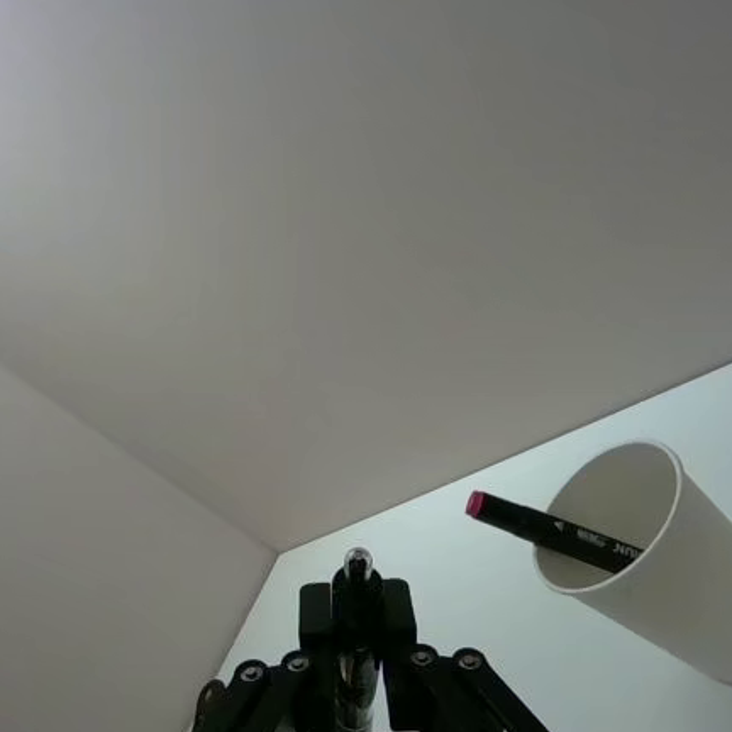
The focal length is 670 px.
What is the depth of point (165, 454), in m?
0.970
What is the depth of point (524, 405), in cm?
60.9
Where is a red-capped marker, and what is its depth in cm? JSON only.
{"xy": [549, 526], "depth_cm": 32.8}
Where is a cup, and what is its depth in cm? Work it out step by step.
Pixel: (671, 563)
Edges: (638, 637), (712, 503)
Apparent size = sqrt((712 - 638)^2 + (637 - 503)^2) = 153 px
Actual size: about 7.1 cm
Distance = focal length * actual size / apparent size = 670 * 7.1 / 153 = 31.1 cm
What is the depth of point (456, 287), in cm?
54.0
